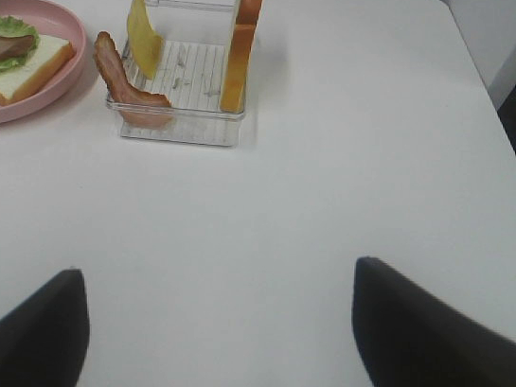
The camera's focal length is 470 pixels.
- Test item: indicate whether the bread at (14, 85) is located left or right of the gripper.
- My answer: left.
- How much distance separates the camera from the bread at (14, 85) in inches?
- 18.9 inches.
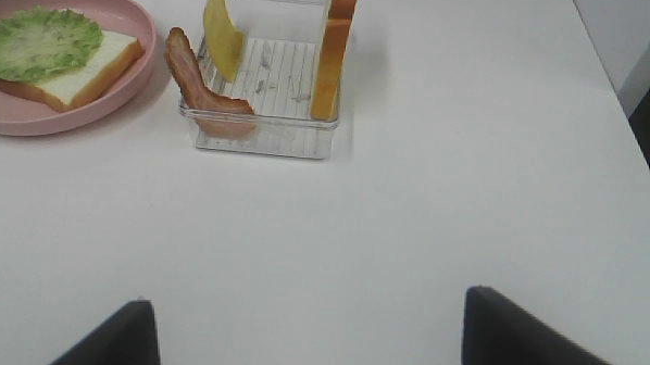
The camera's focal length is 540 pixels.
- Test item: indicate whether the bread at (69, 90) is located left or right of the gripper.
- My answer: left.
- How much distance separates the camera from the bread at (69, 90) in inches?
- 18.8 inches.
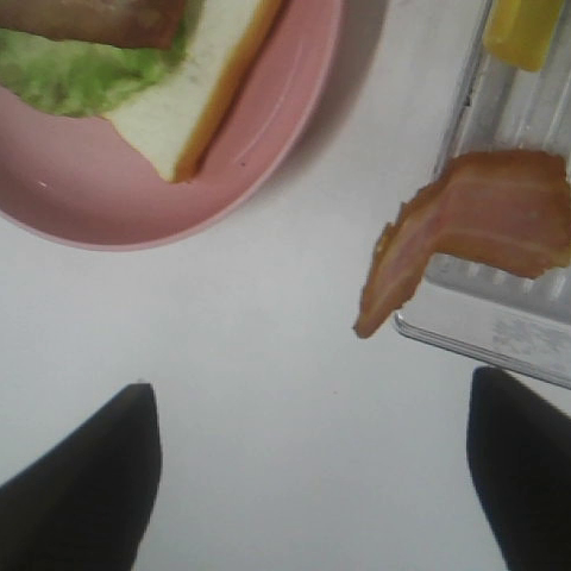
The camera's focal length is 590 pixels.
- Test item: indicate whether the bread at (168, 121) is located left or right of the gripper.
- My answer: left.
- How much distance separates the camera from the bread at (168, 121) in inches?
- 9.3 inches.
